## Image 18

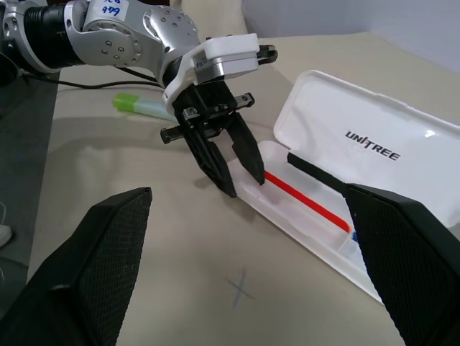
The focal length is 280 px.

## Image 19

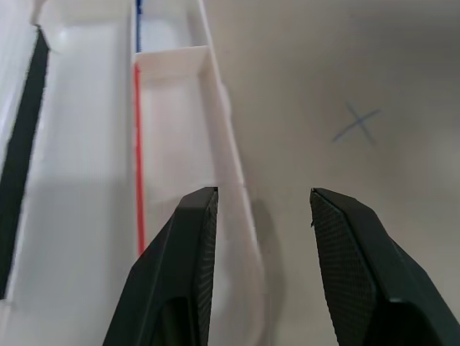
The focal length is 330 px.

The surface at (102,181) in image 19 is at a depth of 142 mm.
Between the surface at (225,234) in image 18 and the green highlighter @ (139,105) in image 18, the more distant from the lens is the green highlighter @ (139,105) in image 18.
